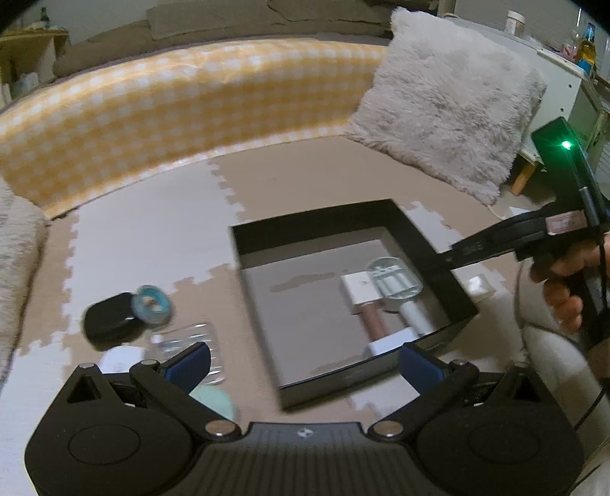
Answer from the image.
[INFO] further back: the white square block at <358, 288> or the mint round lid at <215, 400>: the white square block
[INFO] the copper-and-white tube at <375, 322> camera distance: 11.0 inches
[INFO] range to the teal tape roll at <153, 303>: 11.3 inches
[INFO] the black open box at <312, 219> depth (from camera): 12.4 inches
[INFO] the yellow checked bumper at <171, 107> camera range: 14.8 inches
[INFO] farther from viewpoint point <333, 167> vs the black case at <108, 320>: point <333, 167>
[INFO] point <84, 335> camera range: 10.2 inches
[INFO] point <314, 219> camera distance: 12.4 inches
